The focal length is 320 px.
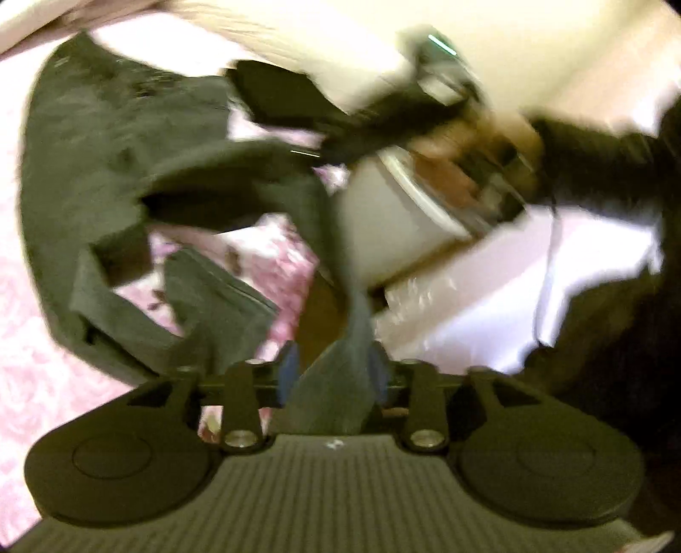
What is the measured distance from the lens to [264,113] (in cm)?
58.5

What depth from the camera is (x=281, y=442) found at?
6.4 cm

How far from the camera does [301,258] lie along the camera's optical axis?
1.644ft

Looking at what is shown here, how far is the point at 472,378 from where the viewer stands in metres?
0.087

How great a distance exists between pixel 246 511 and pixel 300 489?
0.011 m

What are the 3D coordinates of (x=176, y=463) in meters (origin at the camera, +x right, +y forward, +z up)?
(-0.034, 0.052, -0.036)

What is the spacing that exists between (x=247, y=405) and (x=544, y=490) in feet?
0.241

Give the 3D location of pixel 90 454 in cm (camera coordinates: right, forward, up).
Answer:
(-5.5, 4.7, -3.7)

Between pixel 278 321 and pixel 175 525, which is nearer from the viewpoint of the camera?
pixel 175 525

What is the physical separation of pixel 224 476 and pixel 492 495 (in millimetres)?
51

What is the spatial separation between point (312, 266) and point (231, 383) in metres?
0.422

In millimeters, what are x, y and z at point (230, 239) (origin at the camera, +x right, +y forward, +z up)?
(-155, 432, 65)

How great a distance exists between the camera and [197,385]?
0.088m

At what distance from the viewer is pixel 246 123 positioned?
0.574m

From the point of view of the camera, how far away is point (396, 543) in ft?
0.124

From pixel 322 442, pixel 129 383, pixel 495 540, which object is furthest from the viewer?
pixel 129 383

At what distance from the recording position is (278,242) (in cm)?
49.0

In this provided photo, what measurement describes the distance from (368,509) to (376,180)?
1.064 metres

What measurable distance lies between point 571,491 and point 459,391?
0.051m

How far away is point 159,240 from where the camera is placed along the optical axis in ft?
1.149

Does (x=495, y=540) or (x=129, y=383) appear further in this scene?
(x=129, y=383)

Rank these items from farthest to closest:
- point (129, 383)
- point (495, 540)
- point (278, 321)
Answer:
point (278, 321), point (129, 383), point (495, 540)

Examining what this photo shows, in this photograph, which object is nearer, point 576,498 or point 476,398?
point 576,498
